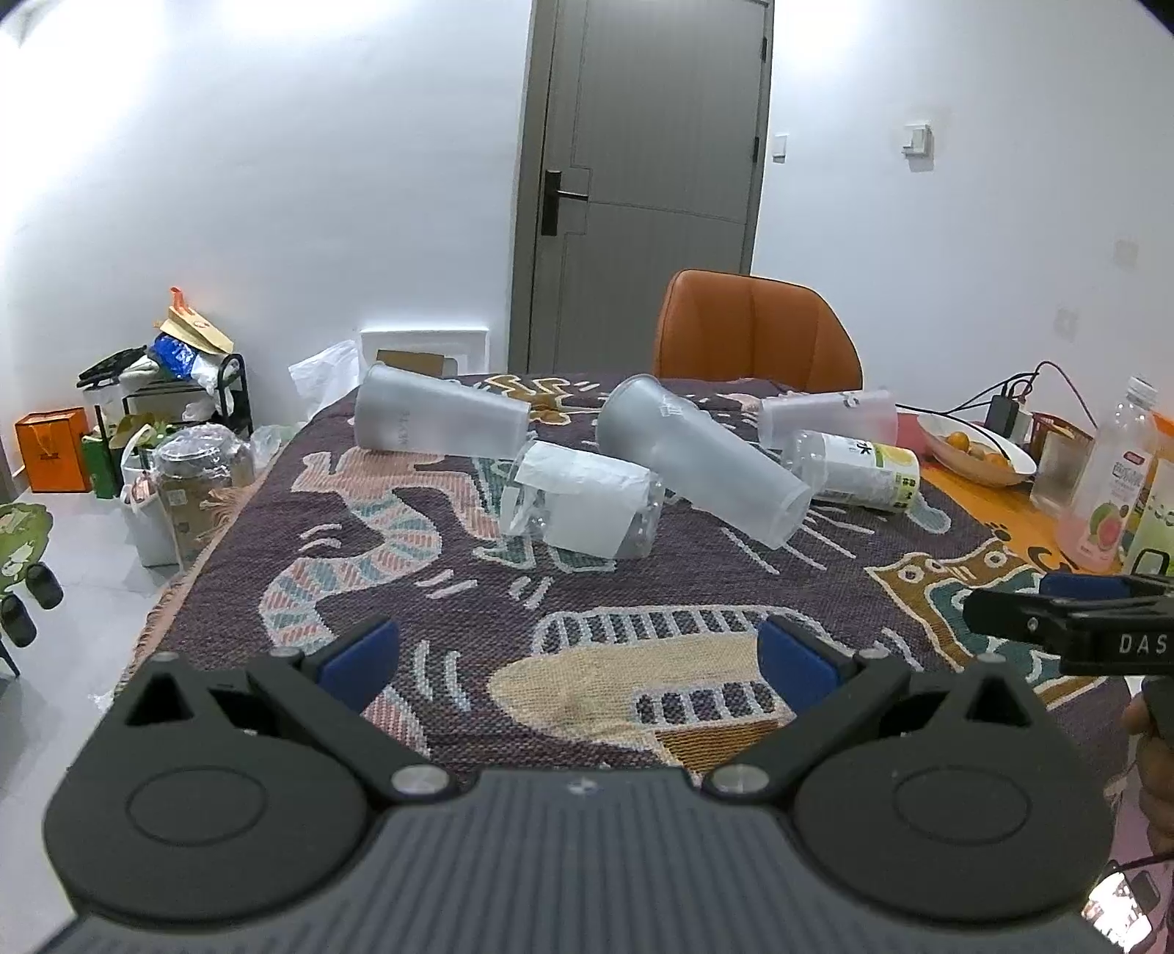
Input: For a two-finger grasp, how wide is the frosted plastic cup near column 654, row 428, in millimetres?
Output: 64 mm
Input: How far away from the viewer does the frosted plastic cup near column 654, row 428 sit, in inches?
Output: 17.3 in
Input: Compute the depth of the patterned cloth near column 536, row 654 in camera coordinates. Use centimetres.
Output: 28.6 cm
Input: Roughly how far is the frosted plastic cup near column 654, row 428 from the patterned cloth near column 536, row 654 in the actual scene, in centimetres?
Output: 22.2 cm
